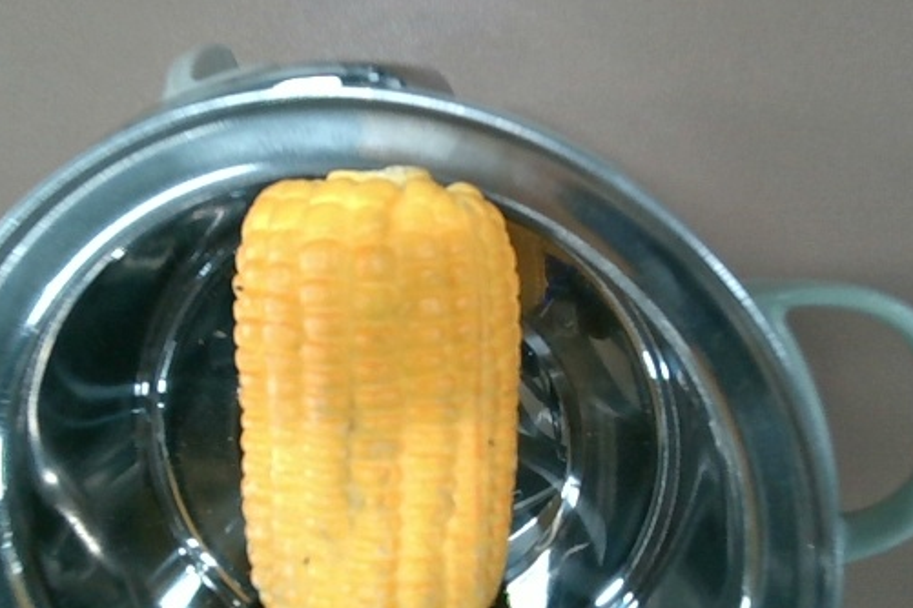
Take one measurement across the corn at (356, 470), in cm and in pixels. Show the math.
Physical size ≈ 4.8 cm
Endpoints: (242, 473), (514, 466)
Size in pixels = √((514 - 242)² + (473 - 466)²) = 272 px
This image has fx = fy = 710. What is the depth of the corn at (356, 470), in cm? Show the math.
Depth = focal length × physical size / size in pixels = 710 × 4.8 / 272 = 12.5 cm
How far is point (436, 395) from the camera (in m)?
0.119
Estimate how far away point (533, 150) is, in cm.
14.3
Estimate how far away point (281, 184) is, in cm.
12.3
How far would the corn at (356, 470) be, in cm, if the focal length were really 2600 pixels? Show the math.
Depth = focal length × physical size / size in pixels = 2600 × 4.8 / 272 = 45.9 cm
